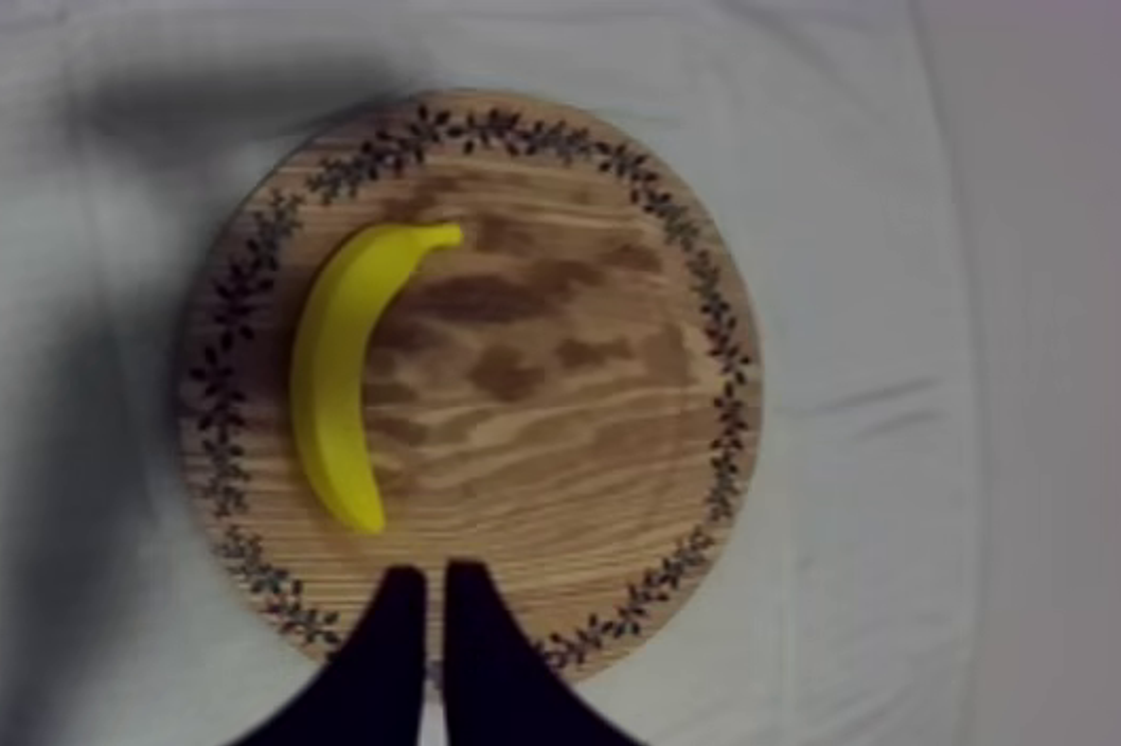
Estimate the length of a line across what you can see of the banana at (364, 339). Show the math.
Real size ≈ 12.5 cm
Opposite edges: (320, 500), (396, 224)
Apparent size = √((396 − 320)² + (500 − 224)²) = 286 px
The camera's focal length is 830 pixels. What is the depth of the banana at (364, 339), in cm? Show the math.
Depth = focal length × real size ÷ apparent size = 830 × 12.5 ÷ 286 = 36.3 cm
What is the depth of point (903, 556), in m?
0.500
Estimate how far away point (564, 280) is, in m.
0.405
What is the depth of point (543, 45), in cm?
39.0
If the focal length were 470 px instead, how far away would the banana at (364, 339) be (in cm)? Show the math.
Depth = focal length × real size ÷ apparent size = 470 × 12.5 ÷ 286 = 20.5 cm
